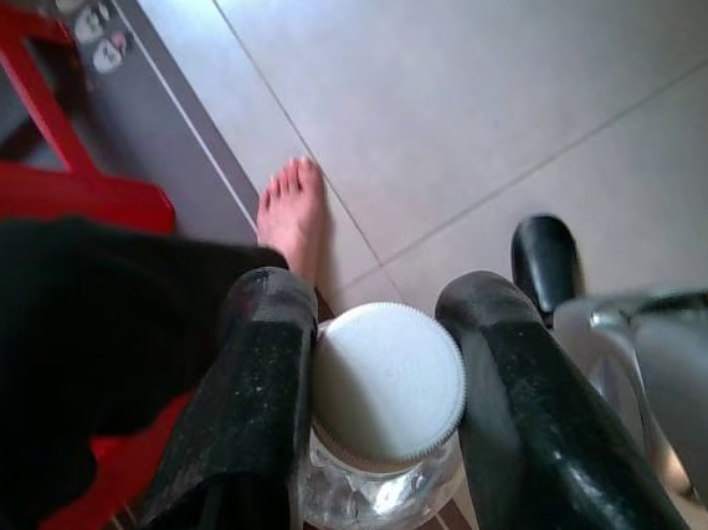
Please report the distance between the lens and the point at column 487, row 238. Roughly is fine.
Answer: Roughly 25 inches
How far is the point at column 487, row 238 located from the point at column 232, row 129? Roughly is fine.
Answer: Roughly 14 inches
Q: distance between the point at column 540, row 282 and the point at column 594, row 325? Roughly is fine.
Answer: Roughly 12 inches
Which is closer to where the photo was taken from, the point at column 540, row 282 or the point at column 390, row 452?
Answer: The point at column 390, row 452
